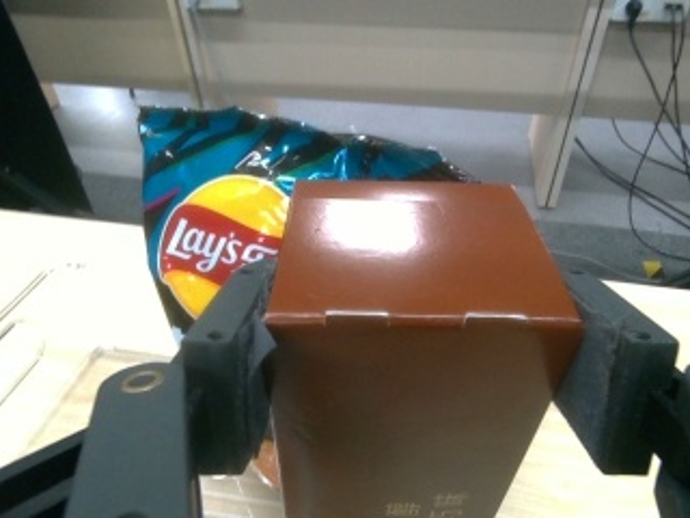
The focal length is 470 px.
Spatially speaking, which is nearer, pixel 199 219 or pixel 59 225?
pixel 199 219

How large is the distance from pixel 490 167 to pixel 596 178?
1.228 ft

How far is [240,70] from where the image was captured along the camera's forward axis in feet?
4.781

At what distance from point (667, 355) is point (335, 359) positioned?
0.168ft

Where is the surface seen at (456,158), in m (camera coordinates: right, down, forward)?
(0.434, -0.390, 1.813)

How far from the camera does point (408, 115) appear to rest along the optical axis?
6.969 ft

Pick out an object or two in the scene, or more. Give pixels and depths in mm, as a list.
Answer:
- glossy red-brown box [412,324]: 76 mm

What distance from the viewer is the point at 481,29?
4.096 feet

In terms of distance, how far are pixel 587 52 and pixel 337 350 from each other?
1409mm

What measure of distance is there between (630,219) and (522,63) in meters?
0.618

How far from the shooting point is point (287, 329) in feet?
0.252

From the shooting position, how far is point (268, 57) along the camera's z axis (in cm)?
140.8

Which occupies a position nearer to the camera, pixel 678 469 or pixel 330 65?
pixel 678 469

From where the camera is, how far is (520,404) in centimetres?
8.7

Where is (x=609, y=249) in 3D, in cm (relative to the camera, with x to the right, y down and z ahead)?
(78.3, -2.9, 135.5)

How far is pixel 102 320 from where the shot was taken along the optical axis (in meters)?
0.365

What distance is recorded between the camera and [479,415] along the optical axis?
8.9 centimetres

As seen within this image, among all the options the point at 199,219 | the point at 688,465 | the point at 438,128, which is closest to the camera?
the point at 688,465
